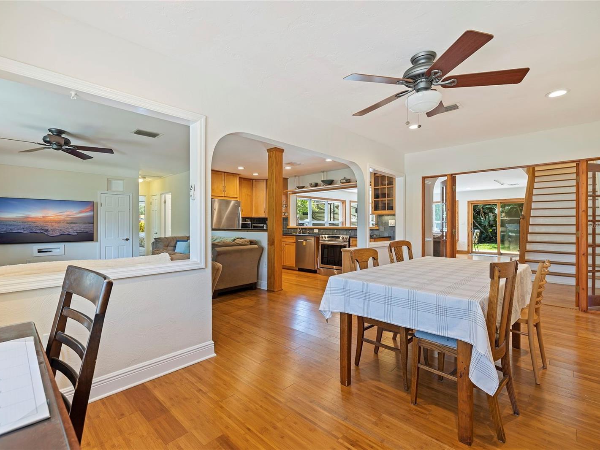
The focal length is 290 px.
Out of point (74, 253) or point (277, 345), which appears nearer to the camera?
point (277, 345)

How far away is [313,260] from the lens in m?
6.43

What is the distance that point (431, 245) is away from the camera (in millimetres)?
5504

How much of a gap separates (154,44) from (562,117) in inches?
182

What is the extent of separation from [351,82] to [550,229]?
234 inches

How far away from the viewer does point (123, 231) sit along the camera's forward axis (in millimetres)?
6505

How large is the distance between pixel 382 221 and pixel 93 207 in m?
6.30

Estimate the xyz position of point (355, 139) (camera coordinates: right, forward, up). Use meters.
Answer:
(0.81, 4.25, 1.25)

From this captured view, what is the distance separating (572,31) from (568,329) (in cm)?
292

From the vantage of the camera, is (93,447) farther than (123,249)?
No

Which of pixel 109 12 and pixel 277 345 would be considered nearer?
pixel 109 12

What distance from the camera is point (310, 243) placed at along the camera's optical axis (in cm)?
646

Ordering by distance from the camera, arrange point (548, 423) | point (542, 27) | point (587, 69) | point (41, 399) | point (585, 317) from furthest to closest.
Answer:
1. point (585, 317)
2. point (587, 69)
3. point (542, 27)
4. point (548, 423)
5. point (41, 399)

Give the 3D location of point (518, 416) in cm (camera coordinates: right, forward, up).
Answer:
(129, 176, -113)

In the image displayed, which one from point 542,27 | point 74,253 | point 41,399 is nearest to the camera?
point 41,399

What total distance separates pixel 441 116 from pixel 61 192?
705 centimetres

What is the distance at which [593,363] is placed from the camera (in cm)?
243

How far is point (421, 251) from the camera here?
5.37m

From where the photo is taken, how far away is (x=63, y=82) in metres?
1.68

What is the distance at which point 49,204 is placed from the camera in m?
5.55

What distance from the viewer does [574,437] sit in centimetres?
159

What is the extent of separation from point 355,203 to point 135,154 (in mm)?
6118

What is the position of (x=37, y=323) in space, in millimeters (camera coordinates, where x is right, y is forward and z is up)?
(-1530, 1596, -574)
